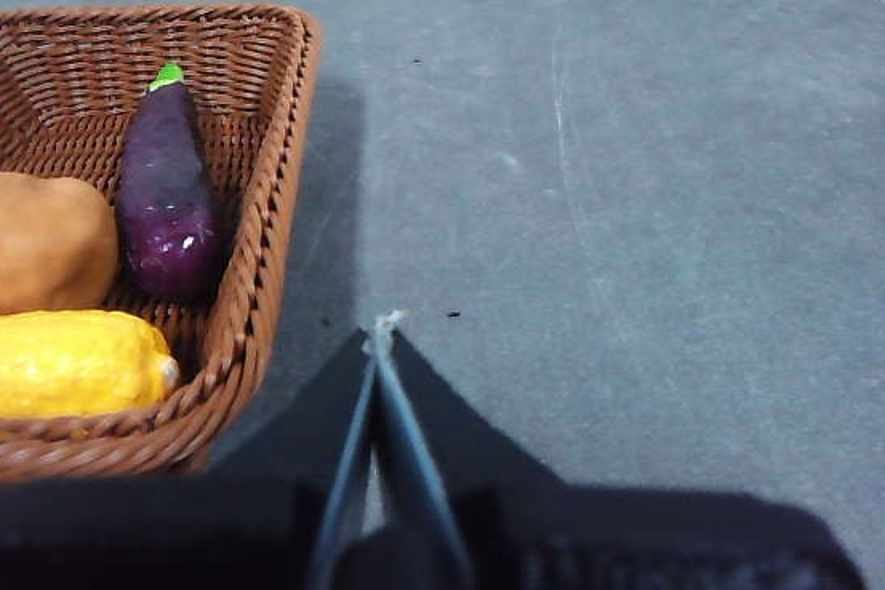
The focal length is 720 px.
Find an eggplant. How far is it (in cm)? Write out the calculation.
Pixel: (168, 207)
Edges: (117, 191), (208, 178)
Size in pixels = √((208 − 117)² + (191 − 178)²) = 92 px
Real size ≈ 3.5 cm
Distance from the camera = focal length × real size ÷ size in pixels = 720 × 3.5 ÷ 92 = 27.4 cm
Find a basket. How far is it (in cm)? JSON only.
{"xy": [26, 90], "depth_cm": 39.2}
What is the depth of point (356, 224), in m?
0.343
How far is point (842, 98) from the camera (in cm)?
43.1
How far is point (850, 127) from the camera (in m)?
0.403
